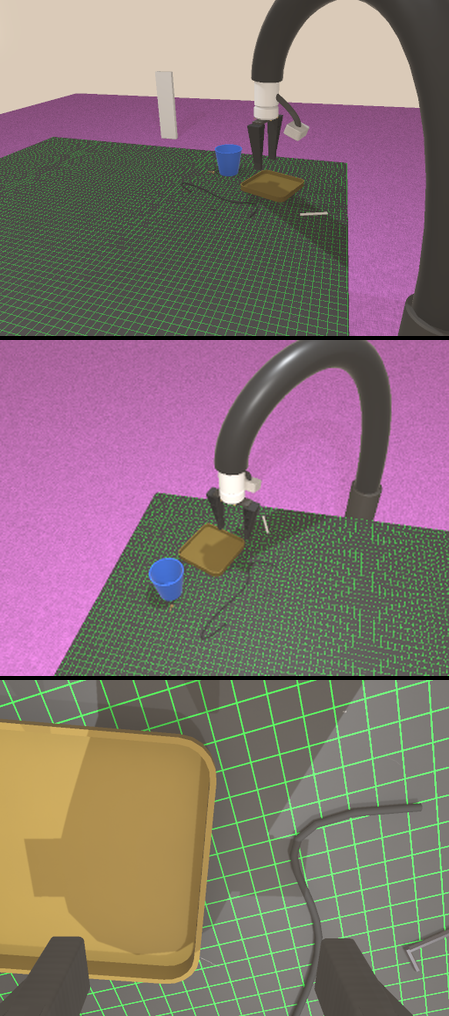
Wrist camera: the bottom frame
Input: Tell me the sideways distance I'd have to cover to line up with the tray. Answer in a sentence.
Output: The horizontal offset in the image from the tool tip to the tray is 0.063 metres left.
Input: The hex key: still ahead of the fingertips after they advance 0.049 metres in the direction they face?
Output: Yes
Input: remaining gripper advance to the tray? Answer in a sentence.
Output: The approach-axis offset between the TCP and the tray is 0.092 metres.
